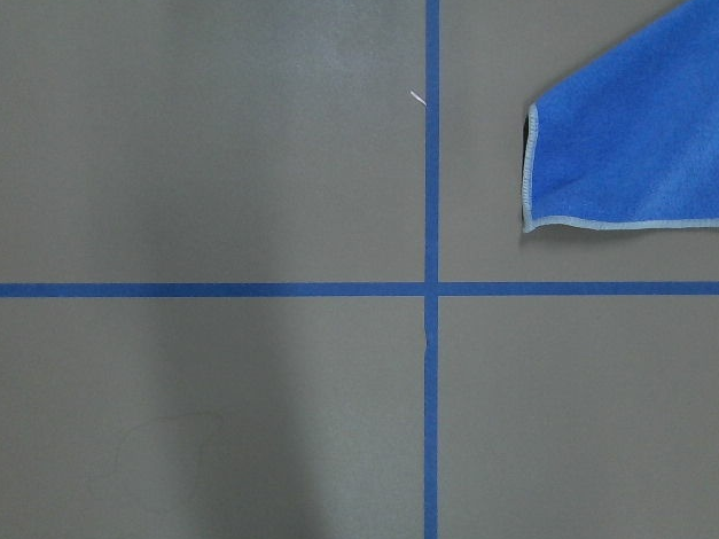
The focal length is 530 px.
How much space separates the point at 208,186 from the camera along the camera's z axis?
1.260 feet

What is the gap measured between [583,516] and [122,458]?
34.2 centimetres

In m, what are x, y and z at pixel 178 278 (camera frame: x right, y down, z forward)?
(-0.131, 0.006, 0.384)

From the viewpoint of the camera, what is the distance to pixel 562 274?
39.2cm

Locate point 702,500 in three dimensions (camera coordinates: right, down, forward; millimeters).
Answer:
(258, 174, 396)

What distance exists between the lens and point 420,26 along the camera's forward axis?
387mm

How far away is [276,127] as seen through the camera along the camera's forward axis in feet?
1.26

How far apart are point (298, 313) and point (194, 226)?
9.8 cm

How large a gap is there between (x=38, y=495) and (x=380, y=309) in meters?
0.28

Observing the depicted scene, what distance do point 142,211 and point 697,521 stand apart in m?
0.47

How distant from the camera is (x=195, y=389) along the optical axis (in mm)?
386

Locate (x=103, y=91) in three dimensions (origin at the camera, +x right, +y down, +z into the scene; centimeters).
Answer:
(-18.4, -12.8, 38.1)

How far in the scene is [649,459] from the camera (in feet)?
1.29

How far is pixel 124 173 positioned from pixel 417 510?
12.83 inches

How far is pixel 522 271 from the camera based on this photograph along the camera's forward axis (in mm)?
391

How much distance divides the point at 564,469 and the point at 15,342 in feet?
1.35

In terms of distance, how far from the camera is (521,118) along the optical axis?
1.282ft

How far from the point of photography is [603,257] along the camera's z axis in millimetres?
393
